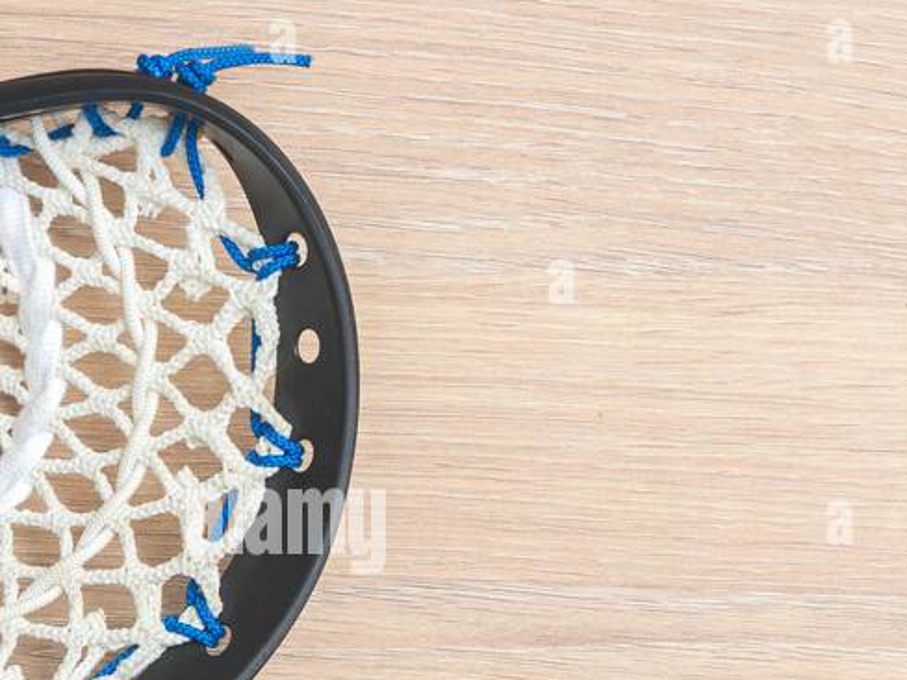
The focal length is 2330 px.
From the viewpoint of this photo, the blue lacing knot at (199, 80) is 512 millimetres away.
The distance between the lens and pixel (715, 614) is 545 millimetres.
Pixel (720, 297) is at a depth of 544 millimetres.
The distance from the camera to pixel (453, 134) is 539 millimetres.
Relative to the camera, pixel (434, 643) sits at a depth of 541 millimetres.
